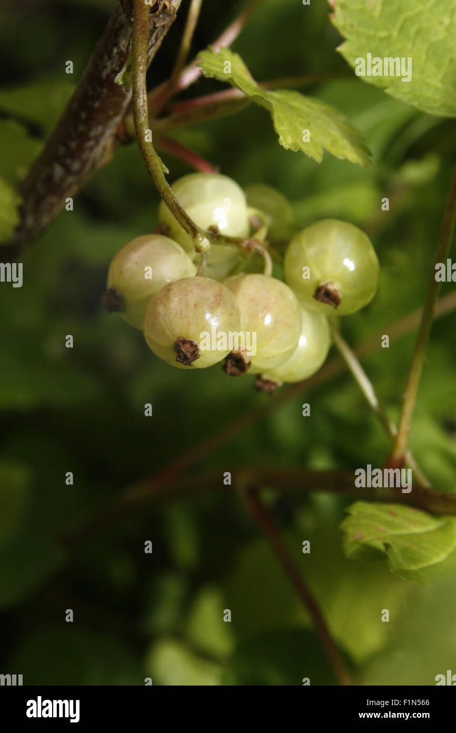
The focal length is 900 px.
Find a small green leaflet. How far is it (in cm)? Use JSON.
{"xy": [290, 111], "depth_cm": 9.7}
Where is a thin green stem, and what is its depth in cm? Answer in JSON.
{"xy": [296, 581], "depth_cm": 12.8}
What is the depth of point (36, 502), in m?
0.166
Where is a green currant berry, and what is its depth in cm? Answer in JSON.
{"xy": [191, 322], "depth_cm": 8.4}
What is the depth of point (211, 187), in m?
0.098
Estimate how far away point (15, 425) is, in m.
0.171
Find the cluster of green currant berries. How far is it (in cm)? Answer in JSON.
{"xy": [241, 285], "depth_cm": 9.2}
